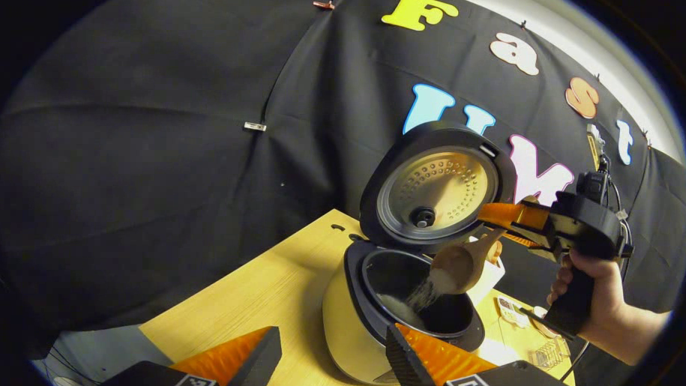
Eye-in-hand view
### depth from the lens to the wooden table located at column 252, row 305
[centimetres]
33.9 centimetres

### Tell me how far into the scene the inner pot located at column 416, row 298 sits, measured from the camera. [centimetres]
40.3 centimetres

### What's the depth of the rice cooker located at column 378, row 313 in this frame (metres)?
0.243 metres

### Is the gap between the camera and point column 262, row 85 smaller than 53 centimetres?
No

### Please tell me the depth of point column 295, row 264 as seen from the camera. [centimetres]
50.4 centimetres

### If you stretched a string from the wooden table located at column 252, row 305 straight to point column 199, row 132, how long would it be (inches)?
23.6 inches

